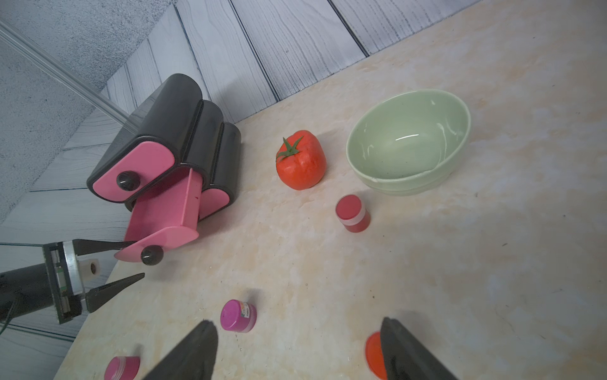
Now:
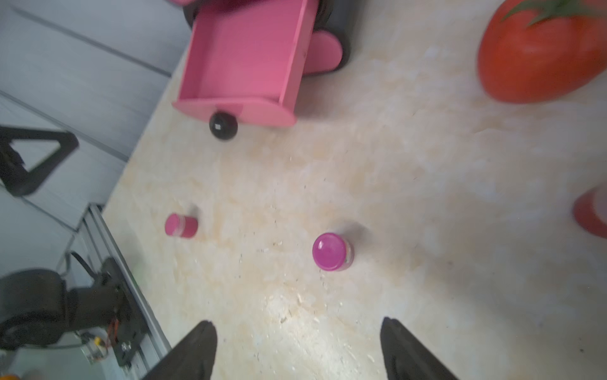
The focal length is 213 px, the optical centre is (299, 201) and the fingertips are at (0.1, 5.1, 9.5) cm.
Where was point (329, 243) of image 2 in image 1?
[229, 307]
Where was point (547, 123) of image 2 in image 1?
[325, 191]
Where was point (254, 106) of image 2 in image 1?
[167, 233]
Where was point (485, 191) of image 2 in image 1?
[311, 234]
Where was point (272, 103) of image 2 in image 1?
[176, 226]
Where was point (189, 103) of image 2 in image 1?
[128, 247]
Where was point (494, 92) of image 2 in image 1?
[296, 188]
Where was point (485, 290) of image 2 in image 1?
[326, 290]
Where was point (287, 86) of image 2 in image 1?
[185, 214]
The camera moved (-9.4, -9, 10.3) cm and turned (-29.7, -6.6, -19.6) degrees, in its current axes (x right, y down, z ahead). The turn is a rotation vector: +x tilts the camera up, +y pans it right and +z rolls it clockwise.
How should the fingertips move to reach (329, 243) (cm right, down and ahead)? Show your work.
Match in image 1: (229, 307)
Lens distortion: small
Corrected for the turn = (229, 307) rotated by (29.7, 6.6, 19.6) degrees = (250, 168)
Parallax in x = 250 - 329 = -79 px
Pixels from centre = 250 - 299 = -49 px
Depth = (focal length * move right - pixels from centre * move ahead) / parallax = (213 * (-9.4) - (-49) * 10.3) / (-79) = (-2002.2 - (-504.7)) / (-79) = -1497.5 / (-79) = 19.0 cm
Right of the camera: about 2.7 cm
Down from the camera: about 3.5 cm
From the fingertips = (right, down, depth) - fingertips = (2.7, 3.5, 19.0) - (0.1, 5.1, 9.5) = (2.6, -1.6, 9.5) cm
Between the fingers? no
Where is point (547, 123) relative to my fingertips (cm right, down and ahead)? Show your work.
Match in image 1: (325, 191)
Lens distortion: small
Corrected for the turn = (325, 191) rotated by (29.7, 6.6, 19.6) degrees = (381, 84)
Parallax in x = 381 - 547 = -166 px
Pixels from centre = 381 - 299 = 82 px
Depth = (focal length * move right - pixels from centre * move ahead) / parallax = (213 * (-9.4) - 82 * 10.3) / (-166) = (-2002.2 - 844.6) / (-166) = -2846.8 / (-166) = 17.1 cm
Right of the camera: about 20.0 cm
Down from the camera: about -5.9 cm
From the fingertips = (right, down, depth) - fingertips = (20.0, -5.9, 17.1) - (0.1, 5.1, 9.5) = (19.9, -11.0, 7.6) cm
Between the fingers? no
